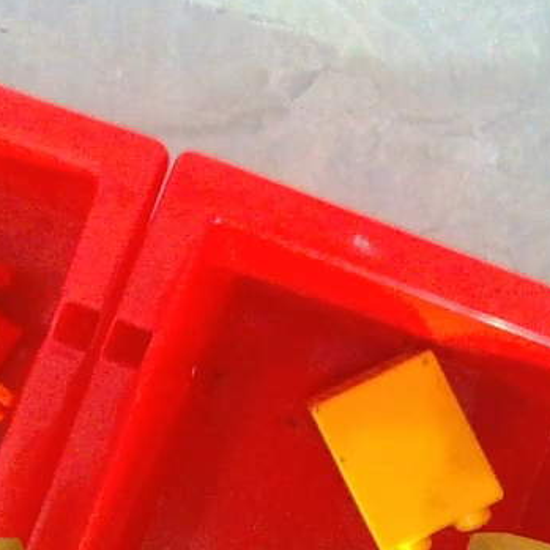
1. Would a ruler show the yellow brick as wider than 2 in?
no
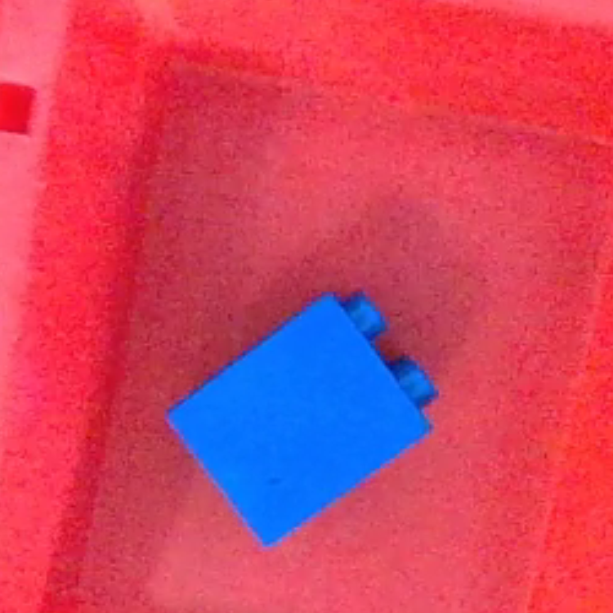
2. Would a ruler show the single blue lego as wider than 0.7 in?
yes
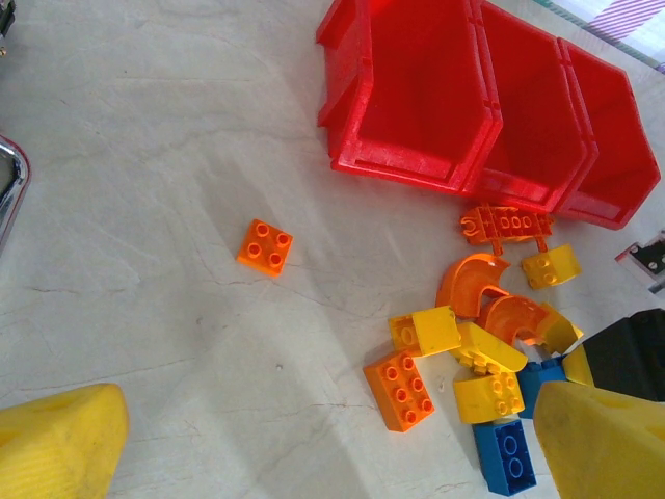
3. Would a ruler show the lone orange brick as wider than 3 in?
no
